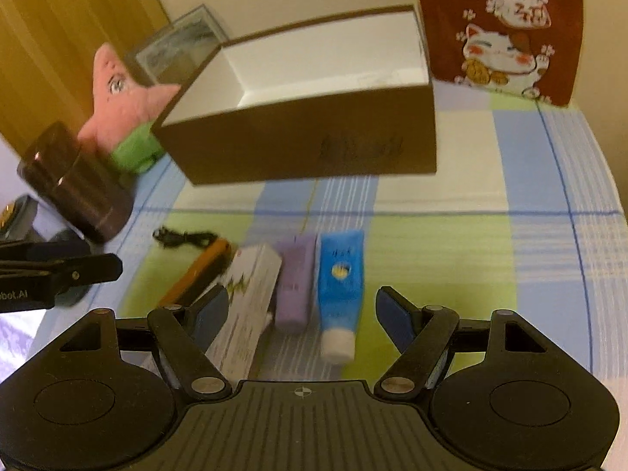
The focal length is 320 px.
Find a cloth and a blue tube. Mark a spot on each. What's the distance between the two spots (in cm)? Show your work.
Cloth: at (518, 222), depth: about 27.3 cm
Blue tube: at (340, 279), depth: about 29.5 cm
Gap across the image: about 18.9 cm
Depth gap = 29.5 - 27.3 = 2.2 cm
Distance = sqrt(gap across the image^2 + depth gap^2) = sqrt(18.9^2 + 2.2^2) = 19.0 cm
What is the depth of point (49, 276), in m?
0.13
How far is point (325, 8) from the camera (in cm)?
58.3
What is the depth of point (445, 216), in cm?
30.7
